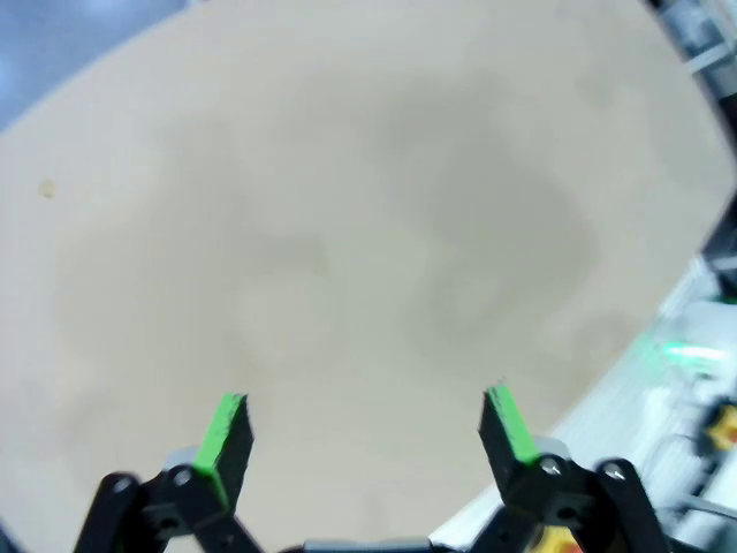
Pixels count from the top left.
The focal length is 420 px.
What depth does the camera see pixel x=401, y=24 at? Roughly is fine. Depth: 15 inches.
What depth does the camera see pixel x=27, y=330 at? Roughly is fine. Depth: 11 inches.
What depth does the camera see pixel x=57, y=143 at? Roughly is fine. Depth: 12 inches.
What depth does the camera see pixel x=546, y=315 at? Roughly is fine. Depth: 16 inches.
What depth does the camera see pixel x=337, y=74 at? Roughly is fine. Depth: 15 inches.
